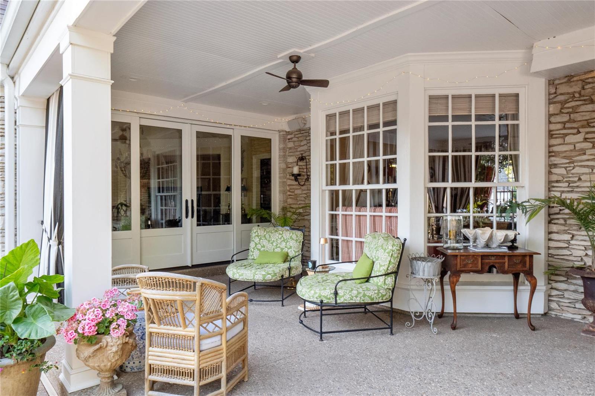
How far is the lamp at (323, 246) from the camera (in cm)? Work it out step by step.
Edge pixels: (323, 237), (323, 264)
Physical span ≈ 33.1 cm
Span in the image = 264 − 237 = 27 px
Focal length ≈ 400 px
Depth = focal length × physical span / span in the image = 400 × 33.1 / 27 = 490.4 cm
